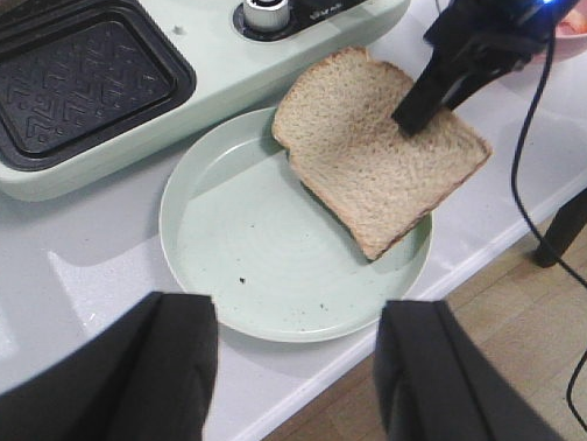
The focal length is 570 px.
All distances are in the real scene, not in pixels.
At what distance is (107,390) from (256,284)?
0.966 ft

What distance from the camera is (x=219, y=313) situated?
363 mm

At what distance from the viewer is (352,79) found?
40.8cm

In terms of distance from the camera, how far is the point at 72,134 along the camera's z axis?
370mm

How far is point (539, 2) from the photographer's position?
288 millimetres

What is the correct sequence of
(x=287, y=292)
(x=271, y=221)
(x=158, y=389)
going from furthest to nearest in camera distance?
(x=271, y=221), (x=287, y=292), (x=158, y=389)

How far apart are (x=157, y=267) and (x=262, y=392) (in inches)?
4.29

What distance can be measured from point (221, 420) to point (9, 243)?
18.9 centimetres

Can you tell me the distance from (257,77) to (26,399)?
348 mm

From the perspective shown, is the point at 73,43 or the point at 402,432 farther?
the point at 73,43

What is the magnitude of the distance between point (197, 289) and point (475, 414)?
0.305 m

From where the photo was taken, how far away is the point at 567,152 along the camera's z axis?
0.441 metres

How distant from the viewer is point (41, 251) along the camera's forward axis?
1.283 feet

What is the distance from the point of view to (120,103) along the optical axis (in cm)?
38.5

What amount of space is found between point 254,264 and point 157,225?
0.251ft

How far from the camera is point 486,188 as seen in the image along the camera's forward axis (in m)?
0.423

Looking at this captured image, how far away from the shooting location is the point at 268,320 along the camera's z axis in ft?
1.193

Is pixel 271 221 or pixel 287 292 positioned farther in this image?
pixel 271 221

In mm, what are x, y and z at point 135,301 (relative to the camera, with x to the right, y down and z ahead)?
(-102, 52, 374)

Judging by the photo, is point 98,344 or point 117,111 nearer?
point 98,344

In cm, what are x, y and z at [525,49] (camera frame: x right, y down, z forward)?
(12.8, -9.4, 31.3)

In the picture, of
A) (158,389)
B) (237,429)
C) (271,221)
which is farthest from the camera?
(271,221)

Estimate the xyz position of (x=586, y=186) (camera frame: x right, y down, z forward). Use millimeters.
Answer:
(220, -26, 428)
